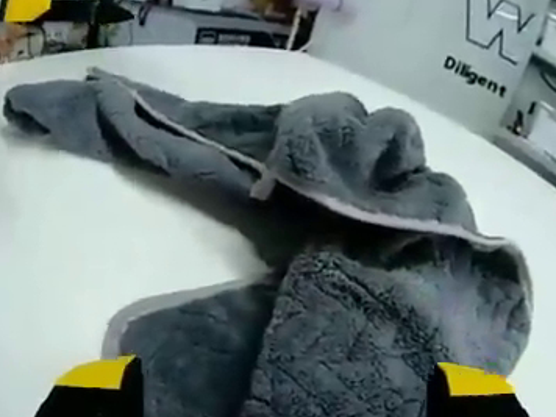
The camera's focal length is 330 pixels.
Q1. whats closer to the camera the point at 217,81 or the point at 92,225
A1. The point at 92,225

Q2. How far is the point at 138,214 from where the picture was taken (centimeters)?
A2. Roughly 20.8 centimeters

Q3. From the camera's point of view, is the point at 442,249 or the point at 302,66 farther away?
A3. The point at 302,66

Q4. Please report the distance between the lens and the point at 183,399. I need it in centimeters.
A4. Roughly 11.3 centimeters

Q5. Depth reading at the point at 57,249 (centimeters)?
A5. Roughly 16.4 centimeters

